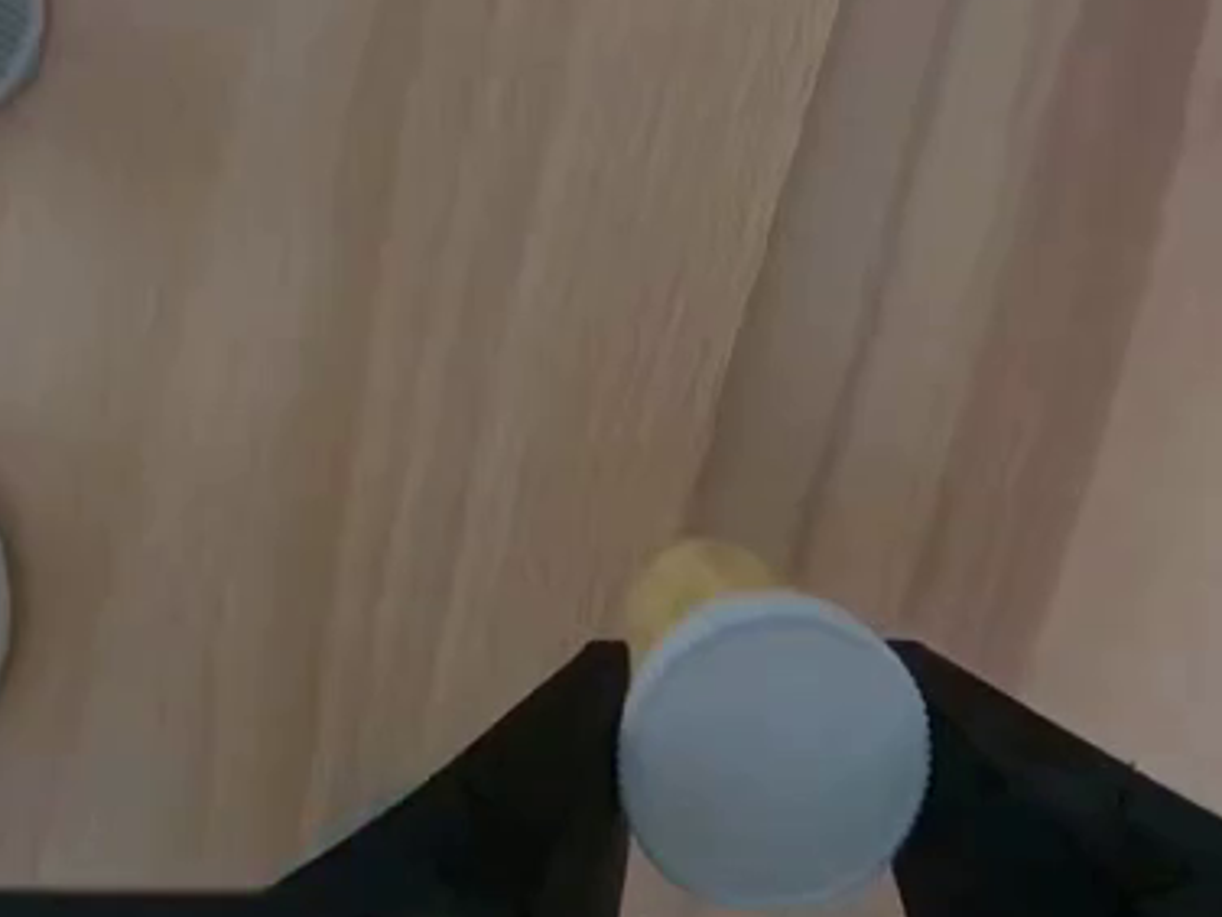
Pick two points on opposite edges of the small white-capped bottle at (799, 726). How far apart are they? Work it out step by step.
True size ≈ 2.6 cm
Edge pixels: (623, 718), (928, 733)
Apparent size = √((928 - 623)² + (733 - 718)²) = 305 px
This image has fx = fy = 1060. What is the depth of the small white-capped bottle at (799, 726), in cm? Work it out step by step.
Distance from the camera = focal length × true size / apparent size = 1060 × 2.6 / 305 = 9.0 cm
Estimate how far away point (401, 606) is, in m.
0.16
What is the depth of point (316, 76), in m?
0.15
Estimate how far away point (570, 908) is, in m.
0.07
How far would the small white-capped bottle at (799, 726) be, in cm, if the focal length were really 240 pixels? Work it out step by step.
Distance from the camera = focal length × true size / apparent size = 240 × 2.6 / 305 = 2.0 cm
